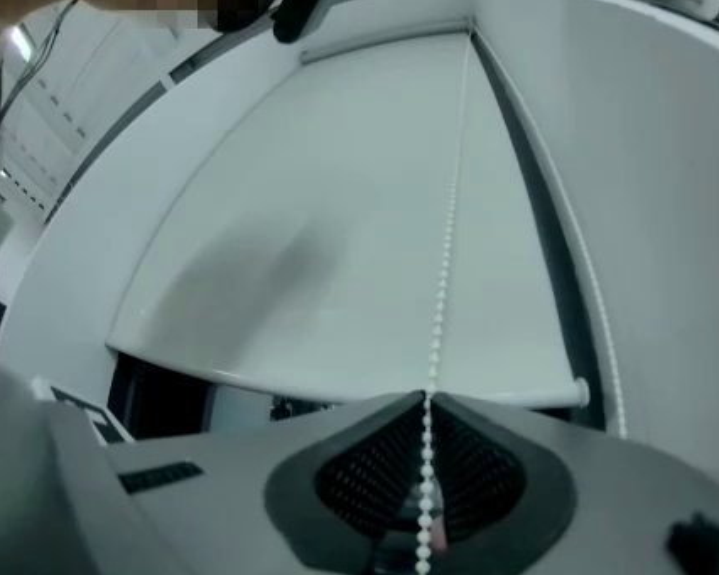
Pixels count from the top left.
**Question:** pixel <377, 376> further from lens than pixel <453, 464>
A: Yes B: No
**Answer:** A

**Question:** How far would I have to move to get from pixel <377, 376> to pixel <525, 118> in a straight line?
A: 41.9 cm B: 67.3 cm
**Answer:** A

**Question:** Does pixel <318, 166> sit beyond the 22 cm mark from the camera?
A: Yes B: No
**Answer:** A

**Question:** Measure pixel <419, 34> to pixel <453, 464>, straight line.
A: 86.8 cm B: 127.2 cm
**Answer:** B

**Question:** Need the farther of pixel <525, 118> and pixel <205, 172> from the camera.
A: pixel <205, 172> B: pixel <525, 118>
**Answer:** A

